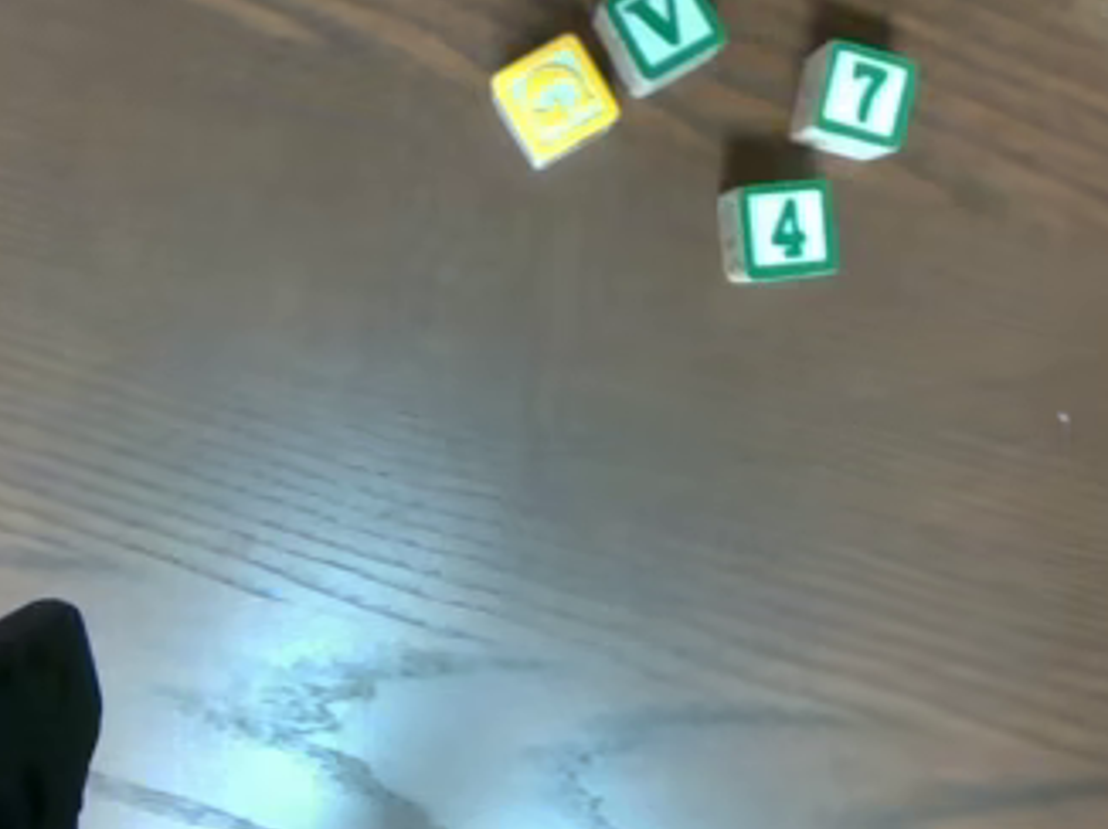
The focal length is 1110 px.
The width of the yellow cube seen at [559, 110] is 3 cm.
